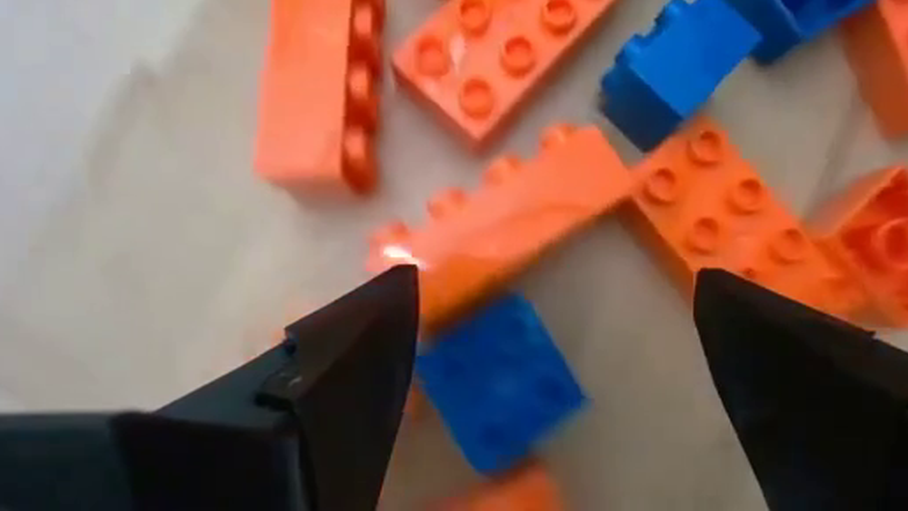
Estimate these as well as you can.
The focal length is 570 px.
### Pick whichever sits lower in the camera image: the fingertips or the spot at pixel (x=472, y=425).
The spot at pixel (x=472, y=425)

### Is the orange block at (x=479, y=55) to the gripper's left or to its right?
Left

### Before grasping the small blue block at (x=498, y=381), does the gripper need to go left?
Yes

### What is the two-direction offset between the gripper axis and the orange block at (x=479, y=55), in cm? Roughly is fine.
Left: 2 centimetres, up: 4 centimetres

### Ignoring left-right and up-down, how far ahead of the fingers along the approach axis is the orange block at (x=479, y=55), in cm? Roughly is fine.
6 centimetres

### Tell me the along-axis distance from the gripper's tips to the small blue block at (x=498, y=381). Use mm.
16 millimetres

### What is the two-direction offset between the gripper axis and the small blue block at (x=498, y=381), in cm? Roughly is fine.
Left: 1 centimetre; down: 3 centimetres

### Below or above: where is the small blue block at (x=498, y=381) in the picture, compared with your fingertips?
Below

